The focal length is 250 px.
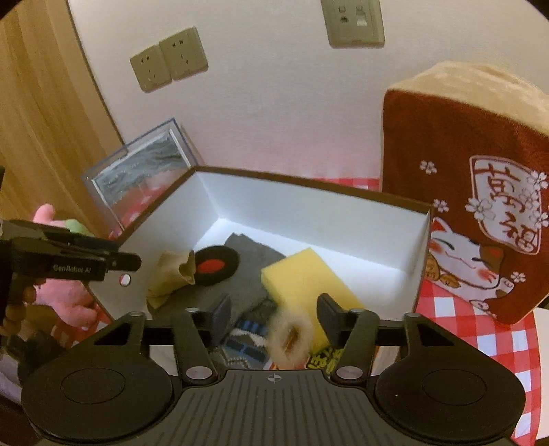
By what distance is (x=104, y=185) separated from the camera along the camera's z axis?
1.348ft

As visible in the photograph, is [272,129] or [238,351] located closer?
[238,351]

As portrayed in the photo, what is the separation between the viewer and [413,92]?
6.52 inches

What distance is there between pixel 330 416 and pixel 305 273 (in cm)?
24.6

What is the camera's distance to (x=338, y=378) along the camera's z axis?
0.056 meters

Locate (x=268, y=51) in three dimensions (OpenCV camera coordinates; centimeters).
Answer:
(-0.8, -30.1, 33.6)

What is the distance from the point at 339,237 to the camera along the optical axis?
327mm

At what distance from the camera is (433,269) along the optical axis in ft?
0.871

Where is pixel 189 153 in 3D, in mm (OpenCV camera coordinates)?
(-172, -171, 484)

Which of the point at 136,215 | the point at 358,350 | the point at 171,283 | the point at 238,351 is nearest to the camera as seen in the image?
the point at 358,350

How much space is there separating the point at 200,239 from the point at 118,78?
0.422m

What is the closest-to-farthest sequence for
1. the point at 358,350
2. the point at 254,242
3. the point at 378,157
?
the point at 358,350 < the point at 254,242 < the point at 378,157

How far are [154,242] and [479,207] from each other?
0.409 meters

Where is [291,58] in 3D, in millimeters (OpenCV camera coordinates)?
(29, -286, 338)

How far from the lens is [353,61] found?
1.031ft

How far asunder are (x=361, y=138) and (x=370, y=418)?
17.54 inches

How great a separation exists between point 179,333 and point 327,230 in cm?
27.5

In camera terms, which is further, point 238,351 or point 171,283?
point 171,283

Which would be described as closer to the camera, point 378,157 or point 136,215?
point 378,157

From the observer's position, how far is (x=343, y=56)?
0.312 metres

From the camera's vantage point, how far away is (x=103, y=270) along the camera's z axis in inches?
7.10

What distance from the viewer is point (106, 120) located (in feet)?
1.586

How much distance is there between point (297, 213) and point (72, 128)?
52.2cm
